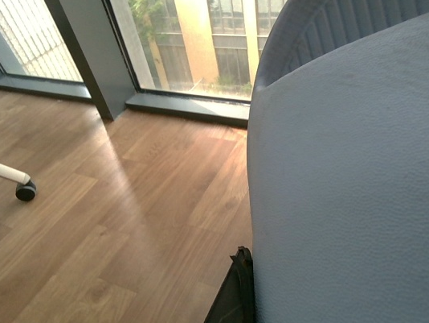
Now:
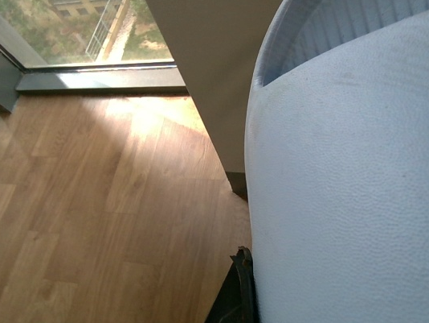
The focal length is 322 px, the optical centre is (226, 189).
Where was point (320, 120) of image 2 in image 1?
moved
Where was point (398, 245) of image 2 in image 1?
moved
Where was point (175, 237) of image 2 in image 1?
hidden
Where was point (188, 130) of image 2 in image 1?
hidden
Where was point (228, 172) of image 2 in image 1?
hidden
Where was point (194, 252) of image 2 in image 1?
hidden
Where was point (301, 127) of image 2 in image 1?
moved
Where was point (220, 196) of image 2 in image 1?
hidden
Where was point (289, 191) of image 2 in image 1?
moved
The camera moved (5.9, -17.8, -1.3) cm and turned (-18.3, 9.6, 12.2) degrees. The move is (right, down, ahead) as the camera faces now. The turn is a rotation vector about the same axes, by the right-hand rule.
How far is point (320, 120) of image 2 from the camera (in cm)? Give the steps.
Same point in image 1: it moved, so can't triangulate
Estimated depth: about 6.9 cm
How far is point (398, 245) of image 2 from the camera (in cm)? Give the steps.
Same point in image 1: it moved, so can't triangulate
Estimated depth: about 6.0 cm
